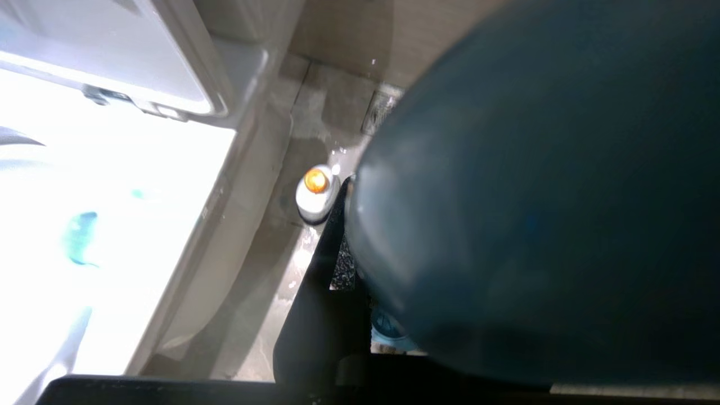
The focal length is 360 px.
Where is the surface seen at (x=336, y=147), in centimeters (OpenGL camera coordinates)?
(-5.3, 11.9, -79.2)

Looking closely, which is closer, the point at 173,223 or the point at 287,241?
the point at 173,223

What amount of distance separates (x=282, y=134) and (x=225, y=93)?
1.572 ft

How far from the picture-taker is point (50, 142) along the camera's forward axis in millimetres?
343

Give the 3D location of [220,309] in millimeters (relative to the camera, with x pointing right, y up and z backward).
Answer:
(-297, -227, -762)

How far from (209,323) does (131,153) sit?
515mm

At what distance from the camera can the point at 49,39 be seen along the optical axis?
10.51 inches

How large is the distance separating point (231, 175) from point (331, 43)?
479 mm

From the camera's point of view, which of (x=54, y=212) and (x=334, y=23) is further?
(x=334, y=23)

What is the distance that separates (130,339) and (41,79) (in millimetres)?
259

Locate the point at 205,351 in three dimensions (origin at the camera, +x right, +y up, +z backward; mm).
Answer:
(-312, -301, -724)

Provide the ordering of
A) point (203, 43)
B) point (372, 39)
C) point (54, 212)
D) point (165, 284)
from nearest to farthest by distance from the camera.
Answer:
point (203, 43), point (165, 284), point (54, 212), point (372, 39)

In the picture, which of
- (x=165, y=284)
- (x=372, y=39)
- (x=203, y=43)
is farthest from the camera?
(x=372, y=39)

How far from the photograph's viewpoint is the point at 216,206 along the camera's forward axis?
357 mm

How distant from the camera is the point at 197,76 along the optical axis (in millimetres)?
265

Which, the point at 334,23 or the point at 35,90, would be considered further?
the point at 334,23

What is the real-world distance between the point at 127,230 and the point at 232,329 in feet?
1.541

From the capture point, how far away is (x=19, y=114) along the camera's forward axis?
34.4 cm

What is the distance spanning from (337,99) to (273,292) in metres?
0.446

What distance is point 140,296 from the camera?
12.88 inches

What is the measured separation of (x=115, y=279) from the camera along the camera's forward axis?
0.330m

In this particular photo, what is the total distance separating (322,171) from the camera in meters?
0.514

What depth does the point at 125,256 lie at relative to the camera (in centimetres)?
33.4
